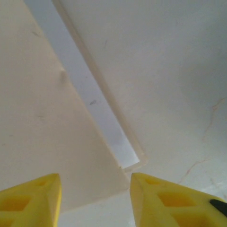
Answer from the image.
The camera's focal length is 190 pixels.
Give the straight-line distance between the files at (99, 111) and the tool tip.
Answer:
10cm
